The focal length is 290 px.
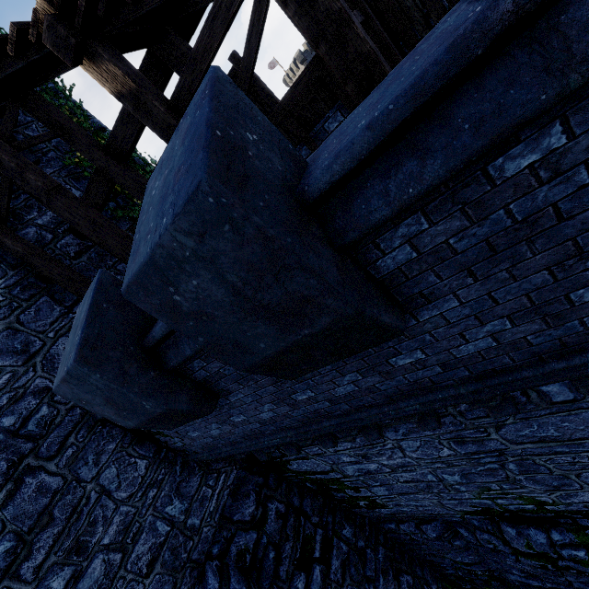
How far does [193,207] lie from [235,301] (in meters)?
0.70

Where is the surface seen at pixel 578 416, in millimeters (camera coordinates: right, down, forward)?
(3640, 1563, 3775)

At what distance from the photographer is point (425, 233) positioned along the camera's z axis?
1993 mm

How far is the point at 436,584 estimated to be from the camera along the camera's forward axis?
9164mm

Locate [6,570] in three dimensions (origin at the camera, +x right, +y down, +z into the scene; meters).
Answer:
(-4.52, 4.33, 4.63)

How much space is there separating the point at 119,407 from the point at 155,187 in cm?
304

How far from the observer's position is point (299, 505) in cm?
787

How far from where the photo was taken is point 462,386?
298cm

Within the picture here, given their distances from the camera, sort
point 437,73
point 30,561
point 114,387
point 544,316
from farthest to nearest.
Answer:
1. point 30,561
2. point 114,387
3. point 544,316
4. point 437,73

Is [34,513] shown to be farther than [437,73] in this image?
Yes

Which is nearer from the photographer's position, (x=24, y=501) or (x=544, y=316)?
(x=544, y=316)

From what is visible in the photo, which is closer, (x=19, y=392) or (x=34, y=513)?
(x=34, y=513)

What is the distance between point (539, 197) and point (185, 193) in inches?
80.0

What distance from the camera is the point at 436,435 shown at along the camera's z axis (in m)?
4.83

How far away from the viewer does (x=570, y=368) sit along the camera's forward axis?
2.71m

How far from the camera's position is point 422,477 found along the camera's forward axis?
611cm

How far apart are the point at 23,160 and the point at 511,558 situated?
12816mm

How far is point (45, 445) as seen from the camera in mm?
5445

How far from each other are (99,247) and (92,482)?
5.14 meters

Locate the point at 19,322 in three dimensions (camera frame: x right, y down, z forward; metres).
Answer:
(-5.49, 0.56, 5.89)

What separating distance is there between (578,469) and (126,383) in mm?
6828

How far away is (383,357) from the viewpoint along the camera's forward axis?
296cm

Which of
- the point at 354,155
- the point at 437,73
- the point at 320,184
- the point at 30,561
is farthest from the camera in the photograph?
the point at 30,561
